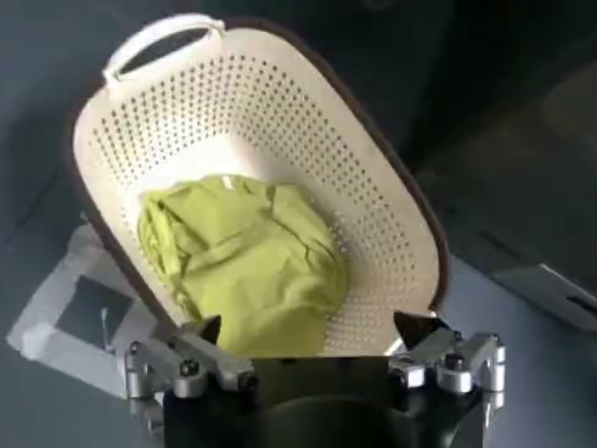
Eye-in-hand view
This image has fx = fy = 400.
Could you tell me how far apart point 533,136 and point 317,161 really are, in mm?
about 257 mm
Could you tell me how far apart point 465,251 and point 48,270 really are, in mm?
about 662 mm
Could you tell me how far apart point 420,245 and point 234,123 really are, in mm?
about 311 mm
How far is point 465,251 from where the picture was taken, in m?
about 0.722 m
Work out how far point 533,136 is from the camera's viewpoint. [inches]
about 18.1 in
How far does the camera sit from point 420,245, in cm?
about 46.7 cm
